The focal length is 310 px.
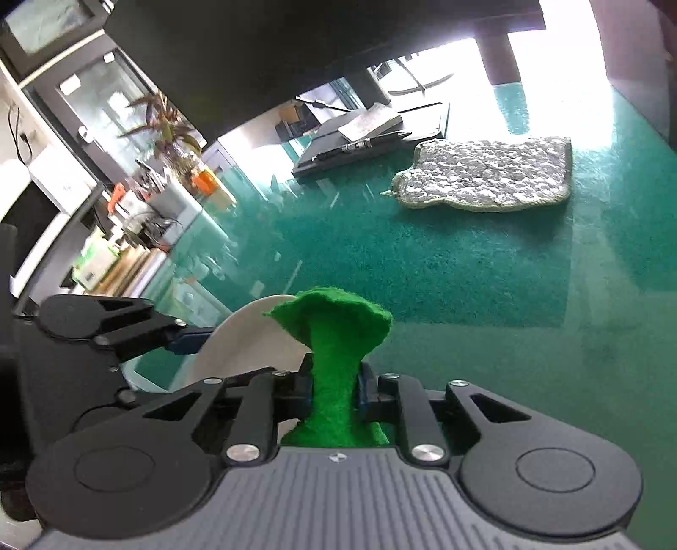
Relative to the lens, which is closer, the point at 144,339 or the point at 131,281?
the point at 144,339

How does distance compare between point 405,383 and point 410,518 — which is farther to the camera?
point 405,383

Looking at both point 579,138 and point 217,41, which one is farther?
point 217,41

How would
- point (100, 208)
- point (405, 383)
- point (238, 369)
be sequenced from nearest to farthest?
1. point (405, 383)
2. point (238, 369)
3. point (100, 208)

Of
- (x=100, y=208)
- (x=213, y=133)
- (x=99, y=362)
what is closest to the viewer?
(x=99, y=362)

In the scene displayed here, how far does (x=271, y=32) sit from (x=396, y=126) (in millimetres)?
202

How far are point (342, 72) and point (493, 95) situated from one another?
0.21 metres

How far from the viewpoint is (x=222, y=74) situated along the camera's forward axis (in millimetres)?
351

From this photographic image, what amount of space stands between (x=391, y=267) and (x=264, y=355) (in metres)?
0.11

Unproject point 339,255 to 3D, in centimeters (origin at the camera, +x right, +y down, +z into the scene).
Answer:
(0.5, -2.7, 27.7)

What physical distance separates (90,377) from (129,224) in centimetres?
57.0

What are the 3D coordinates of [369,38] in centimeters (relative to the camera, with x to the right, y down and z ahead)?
(3.9, -27.1, 26.4)

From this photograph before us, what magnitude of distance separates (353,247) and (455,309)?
11.5 cm

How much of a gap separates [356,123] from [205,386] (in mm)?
420

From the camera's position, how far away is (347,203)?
1.061ft

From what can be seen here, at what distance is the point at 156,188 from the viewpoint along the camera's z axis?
0.54 m

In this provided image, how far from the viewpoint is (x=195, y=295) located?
0.37m

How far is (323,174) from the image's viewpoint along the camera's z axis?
39.9cm

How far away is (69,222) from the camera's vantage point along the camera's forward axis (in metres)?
0.70

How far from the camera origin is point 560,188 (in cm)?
18.4

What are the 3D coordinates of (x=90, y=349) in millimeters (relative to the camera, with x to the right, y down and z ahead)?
(-125, 33, 124)

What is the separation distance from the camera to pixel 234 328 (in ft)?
0.64

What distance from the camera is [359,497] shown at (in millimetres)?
42
